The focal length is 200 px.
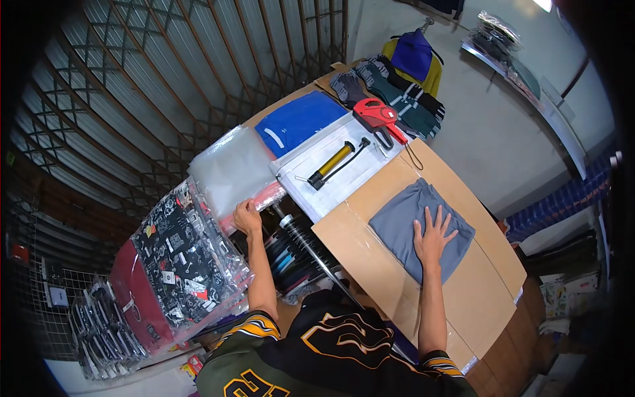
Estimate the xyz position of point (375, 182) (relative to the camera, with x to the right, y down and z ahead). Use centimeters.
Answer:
(19.5, -6.7, 61.4)

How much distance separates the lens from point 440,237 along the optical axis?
0.50m

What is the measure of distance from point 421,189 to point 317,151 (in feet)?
1.19

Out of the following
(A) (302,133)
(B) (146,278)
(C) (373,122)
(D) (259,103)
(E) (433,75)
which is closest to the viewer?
(B) (146,278)

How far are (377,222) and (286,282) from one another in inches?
19.70

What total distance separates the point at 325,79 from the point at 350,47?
1.04 metres

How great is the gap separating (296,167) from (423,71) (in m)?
1.06

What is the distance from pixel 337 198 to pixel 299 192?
11.6 centimetres

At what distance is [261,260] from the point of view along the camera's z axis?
0.53 m

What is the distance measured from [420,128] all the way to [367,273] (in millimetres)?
696

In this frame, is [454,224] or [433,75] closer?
[454,224]

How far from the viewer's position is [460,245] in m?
0.48

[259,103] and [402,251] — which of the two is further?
[259,103]

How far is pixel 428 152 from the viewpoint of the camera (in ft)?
2.02

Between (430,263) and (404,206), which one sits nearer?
(430,263)

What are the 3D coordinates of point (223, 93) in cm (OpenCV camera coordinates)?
(-67.1, -82.0, 124.3)

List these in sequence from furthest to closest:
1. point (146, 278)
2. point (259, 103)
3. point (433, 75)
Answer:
point (259, 103), point (433, 75), point (146, 278)

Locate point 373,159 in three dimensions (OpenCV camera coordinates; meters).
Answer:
(0.198, -0.147, 0.648)

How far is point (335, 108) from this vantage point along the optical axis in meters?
0.83

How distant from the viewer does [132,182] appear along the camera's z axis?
1.22 m

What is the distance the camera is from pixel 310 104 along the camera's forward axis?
0.85m

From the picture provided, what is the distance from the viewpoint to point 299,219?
789 millimetres

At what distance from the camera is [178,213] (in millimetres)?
496
